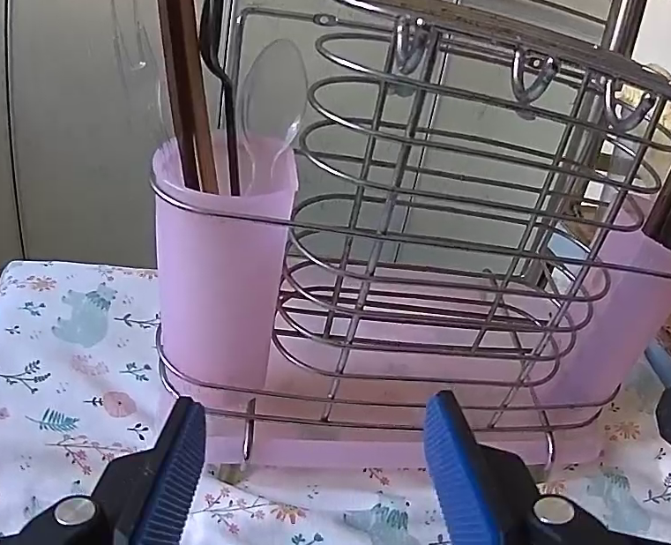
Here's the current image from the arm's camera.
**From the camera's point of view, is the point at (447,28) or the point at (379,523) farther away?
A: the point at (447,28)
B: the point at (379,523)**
B

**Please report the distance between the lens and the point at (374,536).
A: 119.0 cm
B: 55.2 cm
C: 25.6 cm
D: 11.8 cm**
C

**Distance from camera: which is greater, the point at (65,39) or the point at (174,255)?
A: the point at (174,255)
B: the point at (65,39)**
B

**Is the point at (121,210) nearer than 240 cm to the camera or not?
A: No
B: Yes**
B

